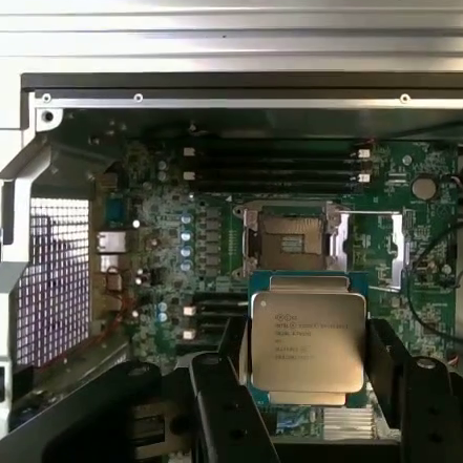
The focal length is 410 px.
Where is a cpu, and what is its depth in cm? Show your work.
Location: (307, 342)
Endpoints: (308, 273), (308, 402)
Apparent span = 402 − 273 = 129 px
True span ≈ 4.4 cm
Distance from the camera = focal length × true span ÷ apparent span = 410 × 4.4 ÷ 129 = 14.0 cm
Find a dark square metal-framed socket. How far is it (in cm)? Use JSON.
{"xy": [294, 236], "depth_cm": 36.0}
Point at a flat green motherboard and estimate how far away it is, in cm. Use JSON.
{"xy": [162, 232], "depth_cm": 36.9}
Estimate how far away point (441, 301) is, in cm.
35.9
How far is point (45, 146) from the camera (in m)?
0.233
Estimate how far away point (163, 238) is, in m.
0.369
